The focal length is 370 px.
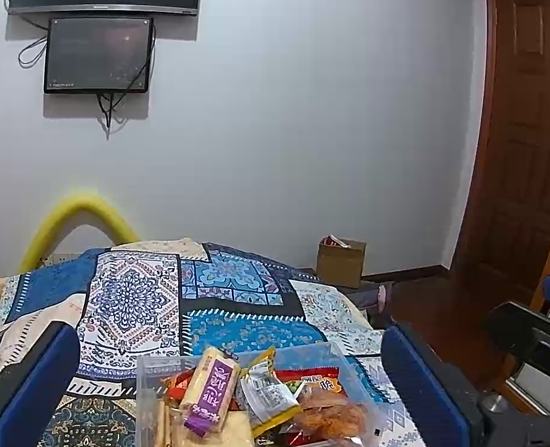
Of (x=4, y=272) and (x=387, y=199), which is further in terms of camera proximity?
(x=387, y=199)

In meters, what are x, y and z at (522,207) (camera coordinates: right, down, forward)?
(1.387, -0.085, 1.697)

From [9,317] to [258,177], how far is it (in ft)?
3.85

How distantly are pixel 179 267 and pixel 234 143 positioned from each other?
0.91 m

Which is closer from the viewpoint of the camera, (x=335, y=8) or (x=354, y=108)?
(x=335, y=8)

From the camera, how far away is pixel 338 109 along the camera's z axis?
1631mm

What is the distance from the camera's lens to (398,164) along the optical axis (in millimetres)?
1878

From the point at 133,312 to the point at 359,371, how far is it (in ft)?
1.22

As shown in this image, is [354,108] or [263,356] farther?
[354,108]

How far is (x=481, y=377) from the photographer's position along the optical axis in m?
1.38

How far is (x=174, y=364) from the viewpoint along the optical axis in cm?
41.4

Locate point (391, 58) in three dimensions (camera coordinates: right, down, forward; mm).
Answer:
(609, -822, 1658)

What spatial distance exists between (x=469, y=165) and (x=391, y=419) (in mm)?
2076

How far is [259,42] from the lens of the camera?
1.38m

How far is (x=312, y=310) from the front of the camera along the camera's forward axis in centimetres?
68.3

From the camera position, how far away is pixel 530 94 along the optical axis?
5.177ft

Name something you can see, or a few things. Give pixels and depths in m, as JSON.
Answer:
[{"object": "patchwork bedspread", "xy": [136, 301], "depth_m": 0.578}, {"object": "yellow foam tube", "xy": [78, 214], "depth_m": 1.302}, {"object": "purple label", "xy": [210, 392], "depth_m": 0.323}, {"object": "yellow-green sachet", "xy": [267, 394], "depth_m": 0.336}]

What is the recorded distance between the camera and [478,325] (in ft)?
5.83
